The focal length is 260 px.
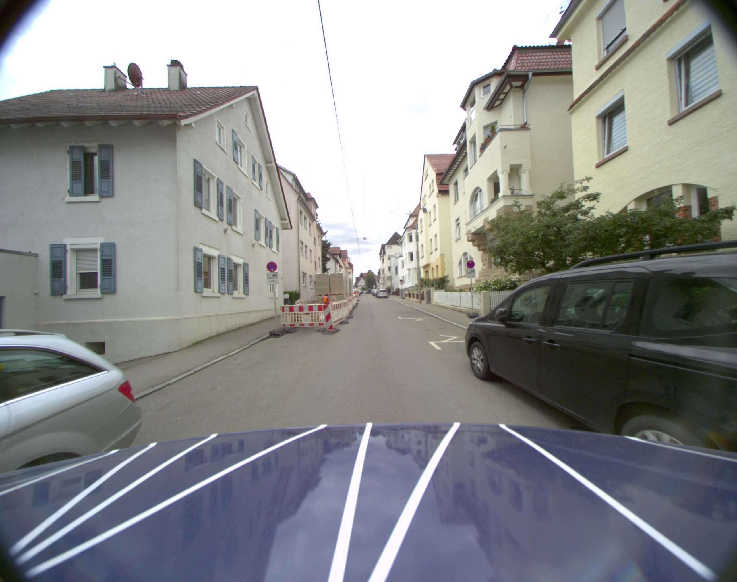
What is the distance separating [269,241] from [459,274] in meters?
14.9

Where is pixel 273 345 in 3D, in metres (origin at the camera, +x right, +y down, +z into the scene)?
(-3.27, 1.76, 8.80)

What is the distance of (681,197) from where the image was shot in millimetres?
6226

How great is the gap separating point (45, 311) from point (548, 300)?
12.7 m

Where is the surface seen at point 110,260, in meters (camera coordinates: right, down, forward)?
(-7.71, -0.98, 7.70)

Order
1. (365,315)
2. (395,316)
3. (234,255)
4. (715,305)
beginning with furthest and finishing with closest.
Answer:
1. (365,315)
2. (395,316)
3. (234,255)
4. (715,305)

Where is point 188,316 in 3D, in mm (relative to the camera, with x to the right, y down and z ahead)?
(-5821, 732, 8321)

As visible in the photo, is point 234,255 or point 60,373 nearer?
point 60,373

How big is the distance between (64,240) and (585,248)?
1413cm

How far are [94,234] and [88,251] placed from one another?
1.77ft

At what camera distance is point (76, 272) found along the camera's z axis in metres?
7.84

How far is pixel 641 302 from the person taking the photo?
204 cm

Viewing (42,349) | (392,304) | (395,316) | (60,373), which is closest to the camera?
(60,373)

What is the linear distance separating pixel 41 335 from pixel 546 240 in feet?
47.8

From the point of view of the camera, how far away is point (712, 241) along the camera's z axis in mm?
4952

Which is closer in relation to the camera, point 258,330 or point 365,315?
point 258,330

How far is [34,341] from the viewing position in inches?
298

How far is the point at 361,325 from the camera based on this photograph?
490 inches

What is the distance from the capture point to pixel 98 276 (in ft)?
25.2

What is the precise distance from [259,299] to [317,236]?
61.9 feet

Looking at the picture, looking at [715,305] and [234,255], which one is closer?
[715,305]

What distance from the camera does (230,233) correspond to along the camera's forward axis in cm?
1099

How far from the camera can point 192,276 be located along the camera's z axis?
8.48 meters
